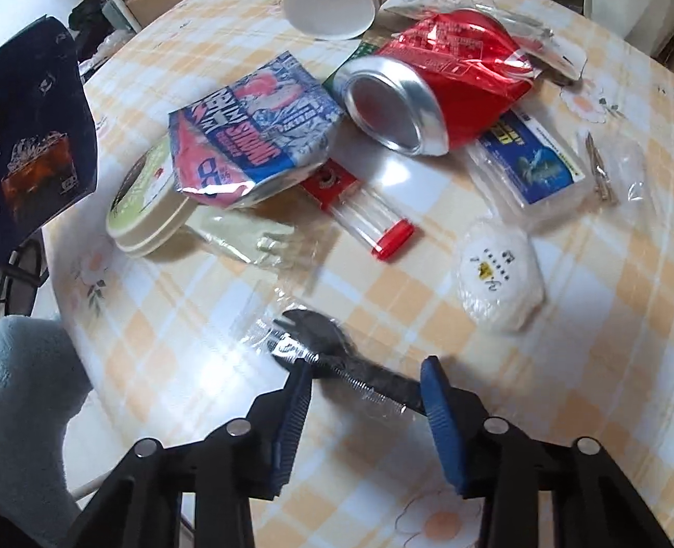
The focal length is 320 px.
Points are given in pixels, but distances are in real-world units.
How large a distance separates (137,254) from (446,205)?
0.561ft

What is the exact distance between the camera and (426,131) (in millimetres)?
123

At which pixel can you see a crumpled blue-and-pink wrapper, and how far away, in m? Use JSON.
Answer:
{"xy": [251, 131], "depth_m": 0.148}

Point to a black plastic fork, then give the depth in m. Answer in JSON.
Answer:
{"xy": [335, 355], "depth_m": 0.135}

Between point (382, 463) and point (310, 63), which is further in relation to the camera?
point (310, 63)

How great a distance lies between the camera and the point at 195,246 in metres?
0.171

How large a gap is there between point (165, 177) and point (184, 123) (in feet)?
0.124

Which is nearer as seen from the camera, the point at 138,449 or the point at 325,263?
the point at 138,449

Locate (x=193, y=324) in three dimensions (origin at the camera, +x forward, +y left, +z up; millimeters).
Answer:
(156, 76, -26)

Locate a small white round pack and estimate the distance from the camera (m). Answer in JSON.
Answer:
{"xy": [501, 278], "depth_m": 0.118}

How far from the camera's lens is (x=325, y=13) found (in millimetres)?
185

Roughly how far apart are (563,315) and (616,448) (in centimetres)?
7.8

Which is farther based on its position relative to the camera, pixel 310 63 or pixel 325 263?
pixel 310 63

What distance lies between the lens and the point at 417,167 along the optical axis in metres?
0.158

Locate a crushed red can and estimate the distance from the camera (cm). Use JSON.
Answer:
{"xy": [433, 90], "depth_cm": 10.9}

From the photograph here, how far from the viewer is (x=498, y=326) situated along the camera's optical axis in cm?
11.7

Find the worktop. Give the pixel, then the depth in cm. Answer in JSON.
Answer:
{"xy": [626, 349], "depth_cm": 10.7}

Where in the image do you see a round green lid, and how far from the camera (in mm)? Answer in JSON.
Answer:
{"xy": [142, 199], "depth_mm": 152}

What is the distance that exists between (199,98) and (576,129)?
0.927ft

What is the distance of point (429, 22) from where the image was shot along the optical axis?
0.140 metres

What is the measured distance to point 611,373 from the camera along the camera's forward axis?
10.6 centimetres

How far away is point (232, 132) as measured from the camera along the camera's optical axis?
0.150 meters

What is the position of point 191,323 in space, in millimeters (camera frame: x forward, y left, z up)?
(157, 78, -25)
